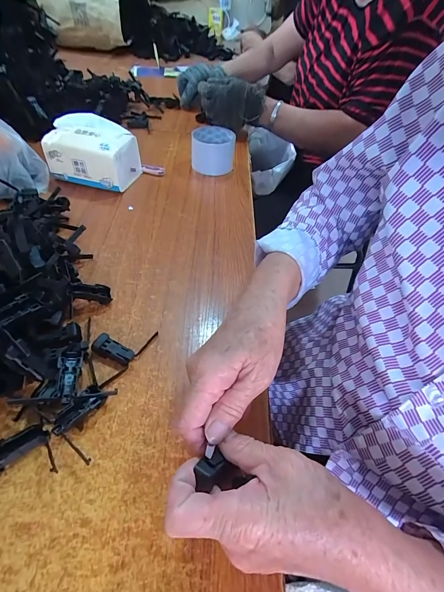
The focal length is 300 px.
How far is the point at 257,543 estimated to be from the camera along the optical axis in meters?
0.165

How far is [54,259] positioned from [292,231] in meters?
0.283

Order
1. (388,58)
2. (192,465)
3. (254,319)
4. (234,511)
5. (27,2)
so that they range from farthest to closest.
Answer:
1. (27,2)
2. (388,58)
3. (254,319)
4. (192,465)
5. (234,511)

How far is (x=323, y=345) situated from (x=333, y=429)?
93 mm

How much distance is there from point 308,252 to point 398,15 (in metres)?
0.541

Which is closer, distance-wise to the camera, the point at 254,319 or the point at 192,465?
the point at 192,465

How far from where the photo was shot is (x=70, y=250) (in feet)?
1.306

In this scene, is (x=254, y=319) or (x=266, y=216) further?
(x=266, y=216)

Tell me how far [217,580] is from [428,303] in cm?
25.5

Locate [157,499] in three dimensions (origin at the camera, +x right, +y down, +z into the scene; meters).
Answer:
(-0.052, 0.166, 0.244)

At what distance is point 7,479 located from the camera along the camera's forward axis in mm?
243

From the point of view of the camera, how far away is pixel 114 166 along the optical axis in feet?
1.569

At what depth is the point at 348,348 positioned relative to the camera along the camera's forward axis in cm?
30.6

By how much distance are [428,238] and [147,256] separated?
1.088 feet

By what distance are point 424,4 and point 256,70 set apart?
438 mm

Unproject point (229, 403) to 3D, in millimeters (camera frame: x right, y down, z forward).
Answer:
(6, 77, 216)

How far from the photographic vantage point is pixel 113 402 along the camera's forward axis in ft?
0.953

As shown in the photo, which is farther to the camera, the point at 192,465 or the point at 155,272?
the point at 155,272

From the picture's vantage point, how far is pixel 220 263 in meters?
0.432

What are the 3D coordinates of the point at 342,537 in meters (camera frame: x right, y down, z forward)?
(0.066, 0.133, 0.165)

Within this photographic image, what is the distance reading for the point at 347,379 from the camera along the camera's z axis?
11.68 inches

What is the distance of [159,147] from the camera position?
2.168ft

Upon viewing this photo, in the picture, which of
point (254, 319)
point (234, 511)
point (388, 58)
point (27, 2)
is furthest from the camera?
point (27, 2)
